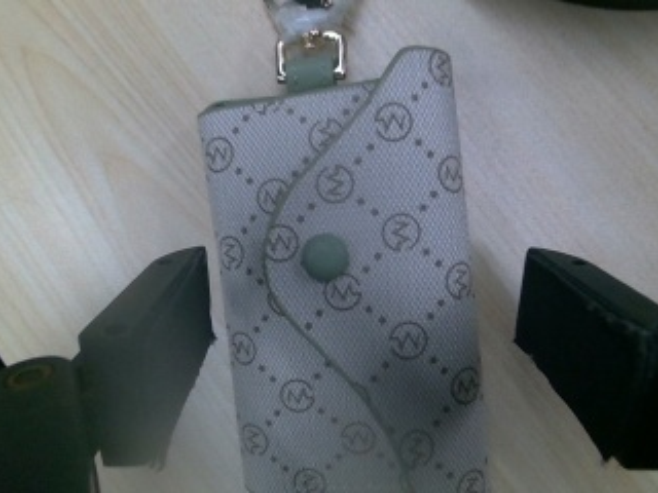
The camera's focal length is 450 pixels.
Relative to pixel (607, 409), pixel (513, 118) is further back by 5 centimetres.
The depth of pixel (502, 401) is 12 centimetres.
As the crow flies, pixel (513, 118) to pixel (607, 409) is 8 centimetres.
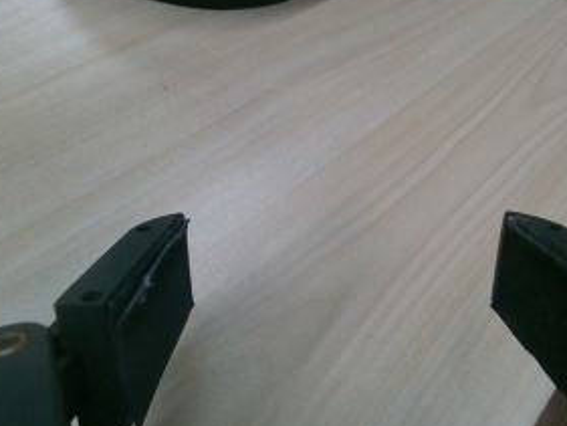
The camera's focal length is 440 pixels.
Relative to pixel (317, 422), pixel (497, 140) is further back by 6 centimetres.
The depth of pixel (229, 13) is 19 centimetres.
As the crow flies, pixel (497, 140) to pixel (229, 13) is 13 centimetres.
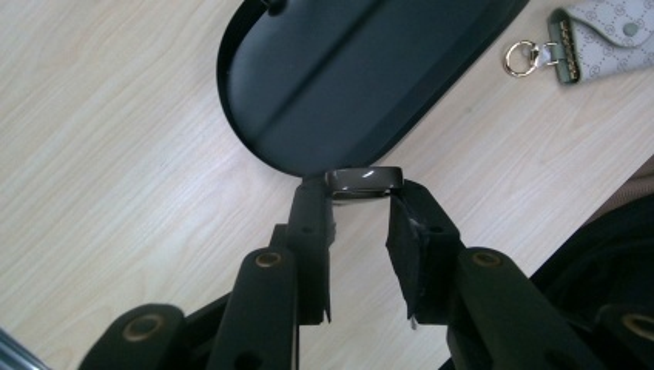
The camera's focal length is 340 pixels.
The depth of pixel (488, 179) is 29 centimetres.
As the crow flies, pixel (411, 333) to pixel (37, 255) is 32 centimetres.
